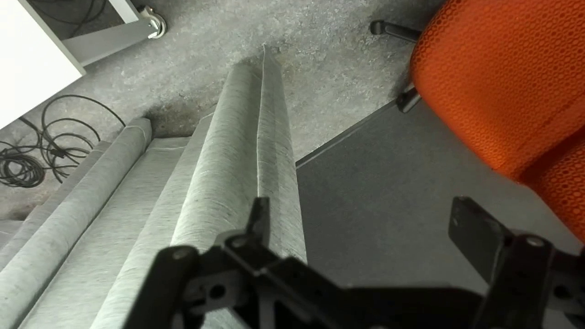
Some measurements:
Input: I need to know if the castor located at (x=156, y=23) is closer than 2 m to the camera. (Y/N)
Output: Y
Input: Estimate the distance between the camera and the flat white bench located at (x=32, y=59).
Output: It's 0.55 m away.
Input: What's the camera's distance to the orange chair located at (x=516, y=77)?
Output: It's 0.87 m away.
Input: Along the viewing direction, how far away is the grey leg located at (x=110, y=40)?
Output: It's about 0.87 m away.
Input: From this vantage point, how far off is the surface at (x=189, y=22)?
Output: I'd say 1.30 m.
